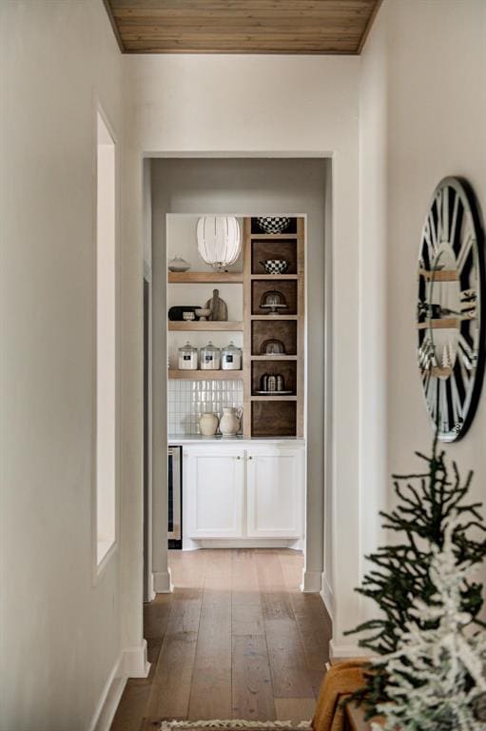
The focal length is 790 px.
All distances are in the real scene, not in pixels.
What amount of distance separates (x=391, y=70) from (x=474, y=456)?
1744 mm

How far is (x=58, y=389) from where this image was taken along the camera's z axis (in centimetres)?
229

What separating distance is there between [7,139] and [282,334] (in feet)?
16.4

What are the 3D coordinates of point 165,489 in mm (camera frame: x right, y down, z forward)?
(-493, 785, 5012)

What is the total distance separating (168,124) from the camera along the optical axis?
146 inches

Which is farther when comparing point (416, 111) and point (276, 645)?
point (276, 645)

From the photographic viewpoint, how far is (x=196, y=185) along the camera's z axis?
4773mm

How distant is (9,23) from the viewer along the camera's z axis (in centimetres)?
178

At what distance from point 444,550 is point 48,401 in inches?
46.5

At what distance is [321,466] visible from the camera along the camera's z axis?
509cm

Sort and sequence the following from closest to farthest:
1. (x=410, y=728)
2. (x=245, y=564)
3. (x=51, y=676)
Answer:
(x=410, y=728), (x=51, y=676), (x=245, y=564)

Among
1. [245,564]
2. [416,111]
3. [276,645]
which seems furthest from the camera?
[245,564]

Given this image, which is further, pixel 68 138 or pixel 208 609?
pixel 208 609

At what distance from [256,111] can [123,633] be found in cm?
252

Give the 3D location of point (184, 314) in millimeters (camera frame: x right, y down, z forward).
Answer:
(-504, -435, 6773)

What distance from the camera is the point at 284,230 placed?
6531mm

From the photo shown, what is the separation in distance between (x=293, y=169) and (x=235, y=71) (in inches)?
46.6

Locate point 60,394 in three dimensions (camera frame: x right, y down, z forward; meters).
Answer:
(-0.54, 0.09, 2.32)

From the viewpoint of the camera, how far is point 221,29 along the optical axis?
11.4 ft

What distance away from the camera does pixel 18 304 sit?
1.85 m

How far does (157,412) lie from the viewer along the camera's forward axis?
5035 mm

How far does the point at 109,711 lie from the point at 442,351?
2.03 metres

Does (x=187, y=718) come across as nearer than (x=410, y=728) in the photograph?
No
